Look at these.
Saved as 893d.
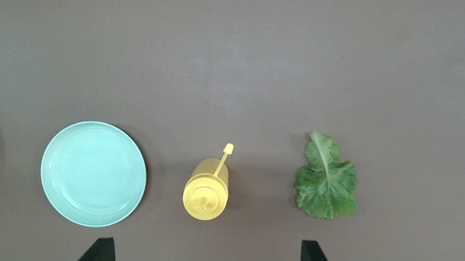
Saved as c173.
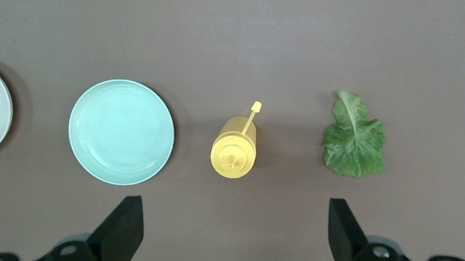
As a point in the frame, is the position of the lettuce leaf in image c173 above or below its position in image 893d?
Above
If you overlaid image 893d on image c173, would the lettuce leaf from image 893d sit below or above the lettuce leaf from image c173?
Below
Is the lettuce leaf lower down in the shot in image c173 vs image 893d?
No
